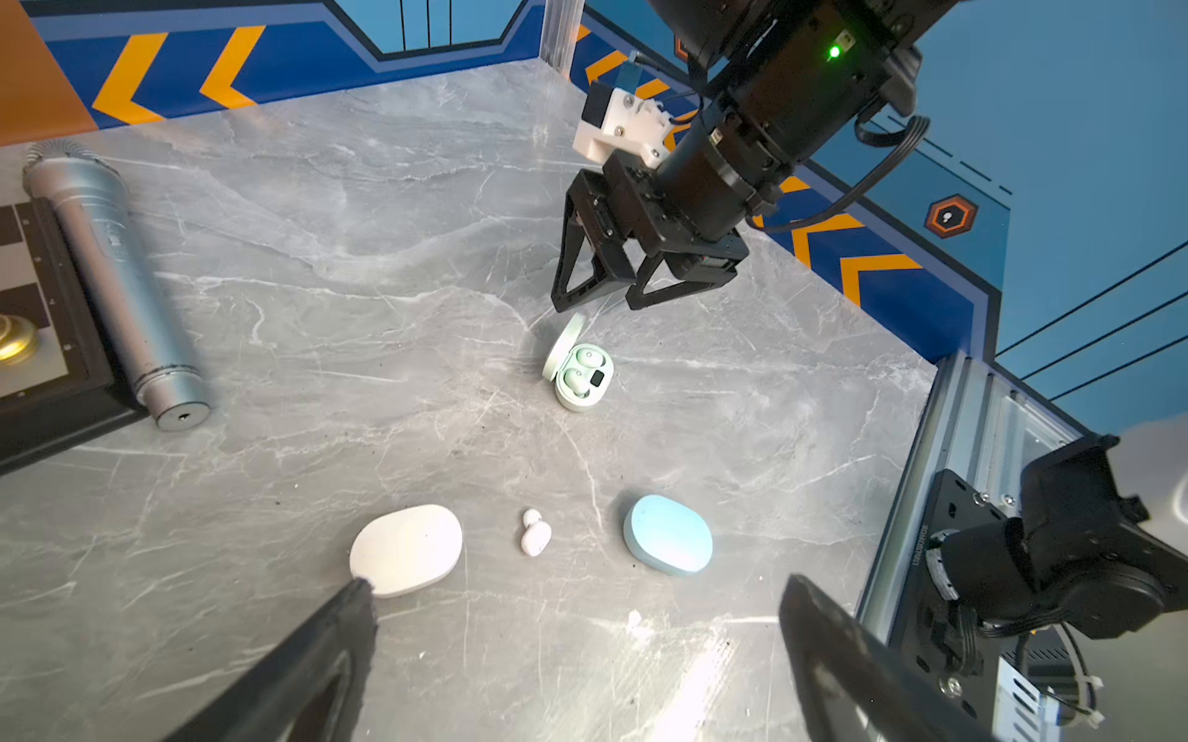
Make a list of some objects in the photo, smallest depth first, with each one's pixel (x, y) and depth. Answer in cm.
white oval case: [404, 551]; 23.4 cm
white earbud: [536, 535]; 26.7 cm
light blue case: [664, 534]; 27.7 cm
gray metal cylinder: [88, 198]; 28.4 cm
white earbud: [575, 379]; 32.3 cm

